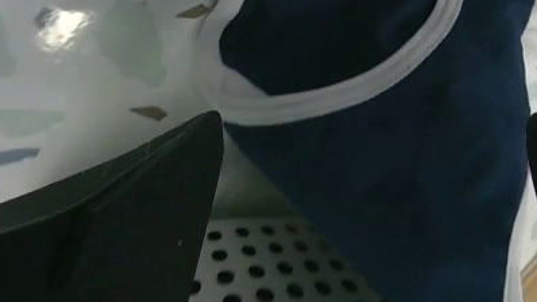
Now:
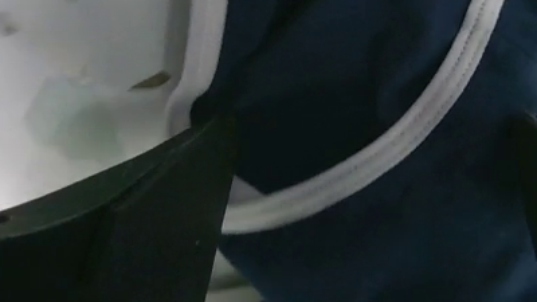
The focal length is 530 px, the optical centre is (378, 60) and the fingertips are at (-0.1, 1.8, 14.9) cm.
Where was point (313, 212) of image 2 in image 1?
[323, 113]
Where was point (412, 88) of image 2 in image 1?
[407, 26]
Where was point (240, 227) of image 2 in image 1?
[256, 120]
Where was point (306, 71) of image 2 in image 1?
[313, 6]
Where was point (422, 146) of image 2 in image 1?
[414, 73]
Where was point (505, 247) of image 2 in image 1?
[481, 153]
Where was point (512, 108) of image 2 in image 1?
[485, 50]
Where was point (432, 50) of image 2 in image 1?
out of view
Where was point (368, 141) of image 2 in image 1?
[371, 66]
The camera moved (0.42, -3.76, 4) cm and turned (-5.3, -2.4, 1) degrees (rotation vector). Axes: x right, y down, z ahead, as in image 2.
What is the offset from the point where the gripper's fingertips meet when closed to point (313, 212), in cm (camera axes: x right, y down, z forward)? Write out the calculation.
Same point in image 1: (323, 113)
Lens distortion: small
With the camera's turn undone = (323, 113) rotated by (5.3, 2.4, -1) degrees = (346, 64)
Disparity in y = 64 - 212 = -148 px
Pixels from centre = 64 - 60 = 4 px
Depth = (focal length × move down - pixels from centre × move ahead) / disparity = (530 × (-3.76) - 4 × 4) / (-148) = (-1992.8 - 16) / (-148) = -2008.8 / (-148) = 13.6 cm
Right of the camera = (x - centre x) × depth / focal length = (313 - 378) × 13.6 / 530 = -1.7 cm
Down from the camera = (y - centre y) × depth / focal length = (212 - 60) × 13.6 / 530 = 3.9 cm
From the fingertips = (right, down, depth) - fingertips = (-1.7, 3.9, 13.6) - (-0.1, 1.8, 14.9) = (-1.6, 2.1, -1.3) cm
Between the fingers? yes
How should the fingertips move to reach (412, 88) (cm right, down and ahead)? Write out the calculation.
Same point in image 1: (407, 26)
Lens distortion: small
With the camera's turn undone = (407, 26) rotated by (5.3, 2.4, -1) degrees = (429, -25)
Disparity in y = -25 - 88 = -113 px
Pixels from centre = -25 - 60 = -85 px
Depth = (focal length × move down - pixels from centre × move ahead) / disparity = (530 × (-3.76) - (-85) × 4) / (-113) = (-1992.8 - (-340)) / (-113) = -1652.8 / (-113) = 14.6 cm
Right of the camera = (x - centre x) × depth / focal length = (412 - 378) × 14.6 / 530 = 0.9 cm
Down from the camera = (y - centre y) × depth / focal length = (88 - 60) × 14.6 / 530 = 0.8 cm
From the fingertips = (right, down, depth) - fingertips = (0.9, 0.8, 14.6) - (-0.1, 1.8, 14.9) = (1.0, -1.0, -0.3) cm
Between the fingers? maybe
